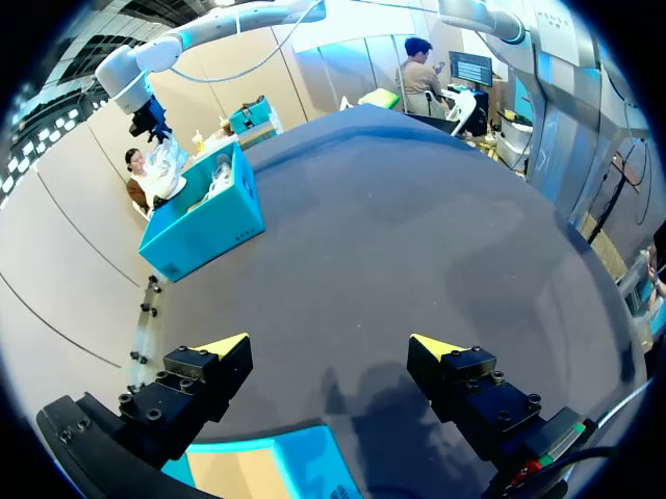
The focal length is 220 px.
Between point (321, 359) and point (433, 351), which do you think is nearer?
point (433, 351)

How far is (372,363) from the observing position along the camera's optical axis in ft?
0.880

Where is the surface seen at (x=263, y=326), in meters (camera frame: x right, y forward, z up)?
(-0.112, 0.342, -0.120)

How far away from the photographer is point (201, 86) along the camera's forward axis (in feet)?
4.908

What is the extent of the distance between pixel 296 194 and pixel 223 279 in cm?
27.4

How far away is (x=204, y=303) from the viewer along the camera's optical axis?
406 millimetres

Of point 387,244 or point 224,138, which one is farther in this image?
point 224,138

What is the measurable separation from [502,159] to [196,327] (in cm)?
259.9

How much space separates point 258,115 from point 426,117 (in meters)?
1.182

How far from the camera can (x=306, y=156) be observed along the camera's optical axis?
0.672 metres

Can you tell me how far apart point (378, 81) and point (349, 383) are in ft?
8.104

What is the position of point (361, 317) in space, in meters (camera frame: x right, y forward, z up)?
(0.045, 0.313, -0.092)

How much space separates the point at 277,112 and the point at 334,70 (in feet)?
2.506

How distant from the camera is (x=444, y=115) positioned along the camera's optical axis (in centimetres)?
148.8

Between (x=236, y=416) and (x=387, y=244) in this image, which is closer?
(x=236, y=416)

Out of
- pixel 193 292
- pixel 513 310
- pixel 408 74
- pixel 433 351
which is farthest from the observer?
pixel 408 74

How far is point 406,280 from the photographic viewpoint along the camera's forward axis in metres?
0.329

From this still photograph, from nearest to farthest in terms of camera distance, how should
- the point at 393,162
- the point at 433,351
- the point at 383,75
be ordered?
the point at 433,351 < the point at 393,162 < the point at 383,75

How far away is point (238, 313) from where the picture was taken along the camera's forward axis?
0.371 m

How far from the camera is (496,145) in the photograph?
5.154 feet

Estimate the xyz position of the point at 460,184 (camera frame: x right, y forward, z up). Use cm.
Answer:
(29.7, 42.4, 16.2)

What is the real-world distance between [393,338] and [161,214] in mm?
689

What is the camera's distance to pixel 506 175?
407mm
